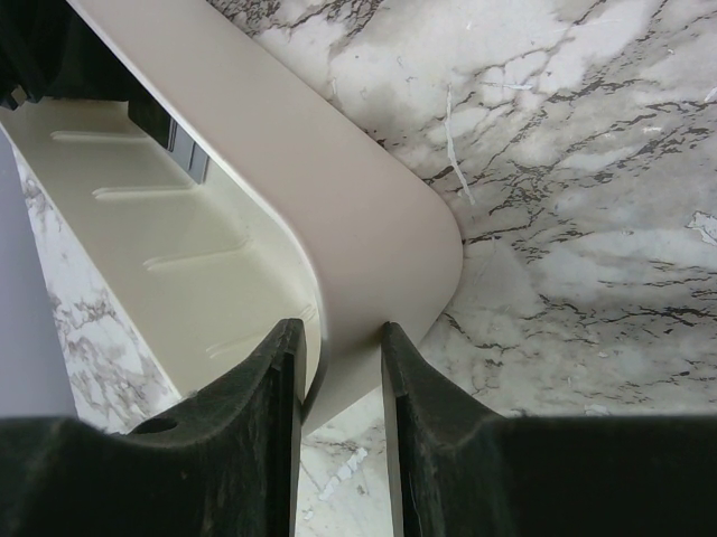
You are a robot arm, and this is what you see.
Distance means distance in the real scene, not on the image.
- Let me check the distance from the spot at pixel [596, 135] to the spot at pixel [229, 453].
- ~13.6 cm.
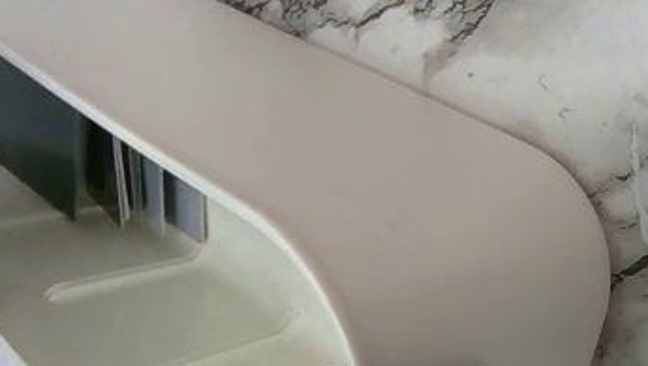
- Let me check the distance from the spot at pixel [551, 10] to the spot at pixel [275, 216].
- ~8.4 cm.
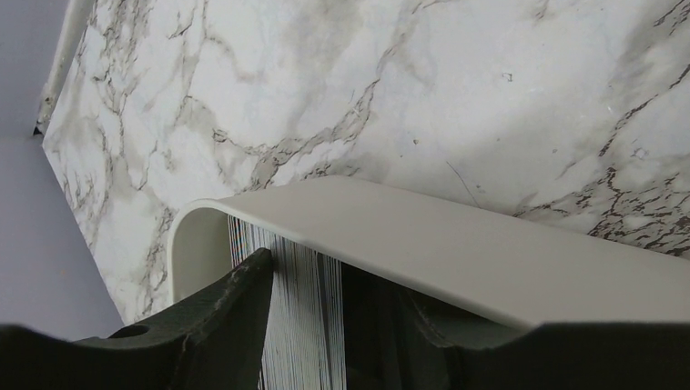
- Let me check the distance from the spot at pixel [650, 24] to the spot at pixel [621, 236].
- ~6.7 cm.
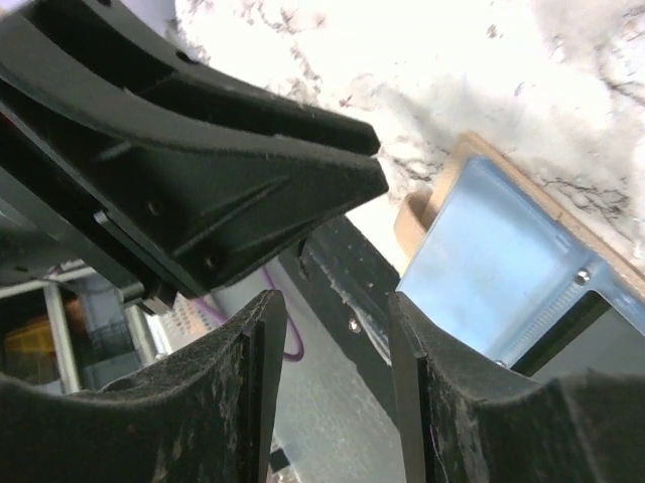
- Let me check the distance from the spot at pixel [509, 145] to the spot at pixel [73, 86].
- ~15.4 cm.
